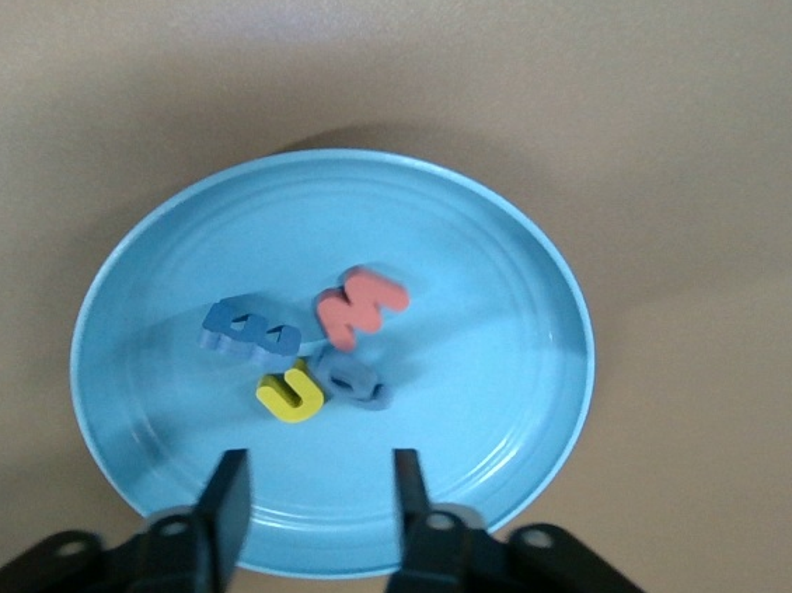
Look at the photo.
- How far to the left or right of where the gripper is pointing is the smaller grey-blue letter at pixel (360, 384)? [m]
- Right 0.013 meters.
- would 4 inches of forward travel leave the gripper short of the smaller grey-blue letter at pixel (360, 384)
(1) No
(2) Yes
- 1
